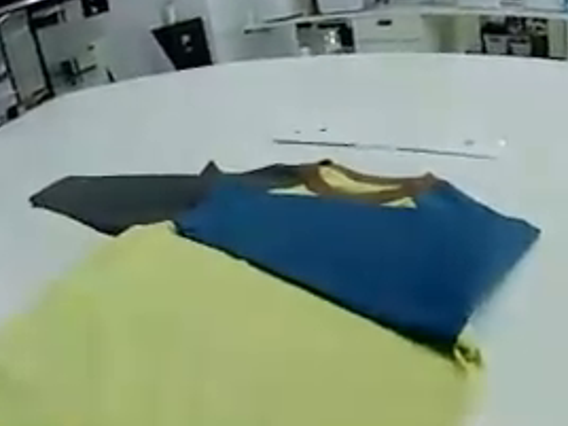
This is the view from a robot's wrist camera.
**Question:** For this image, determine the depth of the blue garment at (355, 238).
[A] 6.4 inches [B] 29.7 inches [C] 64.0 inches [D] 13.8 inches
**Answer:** [D]

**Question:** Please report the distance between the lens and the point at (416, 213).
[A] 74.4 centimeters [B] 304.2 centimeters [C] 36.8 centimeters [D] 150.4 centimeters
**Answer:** [C]

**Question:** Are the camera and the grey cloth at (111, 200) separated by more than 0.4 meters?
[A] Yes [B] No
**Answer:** [A]

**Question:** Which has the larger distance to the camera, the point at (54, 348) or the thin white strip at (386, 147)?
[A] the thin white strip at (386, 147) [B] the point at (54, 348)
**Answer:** [A]

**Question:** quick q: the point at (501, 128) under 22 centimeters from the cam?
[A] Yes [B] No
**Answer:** [B]

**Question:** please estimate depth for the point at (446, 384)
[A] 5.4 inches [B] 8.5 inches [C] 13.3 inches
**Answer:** [B]

